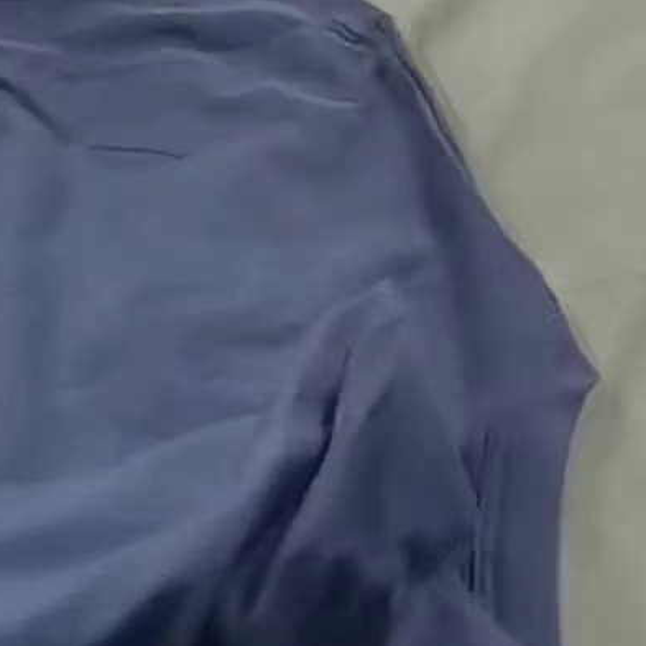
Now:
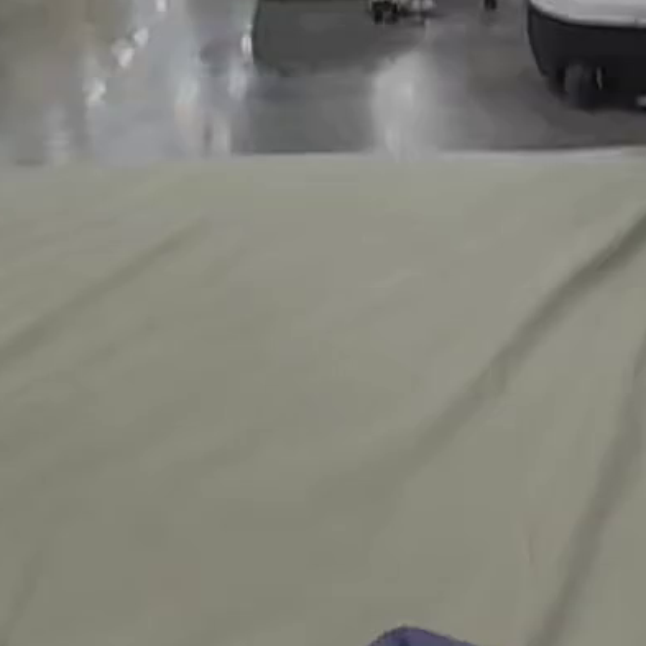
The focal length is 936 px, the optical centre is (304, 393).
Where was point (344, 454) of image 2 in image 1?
out of view
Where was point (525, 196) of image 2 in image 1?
out of view
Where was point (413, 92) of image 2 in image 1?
out of view
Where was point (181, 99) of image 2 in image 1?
out of view
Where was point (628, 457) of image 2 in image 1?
out of view
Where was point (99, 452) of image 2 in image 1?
out of view
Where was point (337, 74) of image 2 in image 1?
out of view
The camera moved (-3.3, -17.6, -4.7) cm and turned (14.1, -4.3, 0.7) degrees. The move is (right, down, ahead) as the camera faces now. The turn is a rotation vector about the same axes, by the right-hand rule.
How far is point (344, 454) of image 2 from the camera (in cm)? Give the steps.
Same point in image 1: out of view, so can't triangulate
Estimated depth ≈ 54.2 cm
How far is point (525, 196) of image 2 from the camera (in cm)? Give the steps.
Same point in image 1: out of view, so can't triangulate
Estimated depth ≈ 82.6 cm
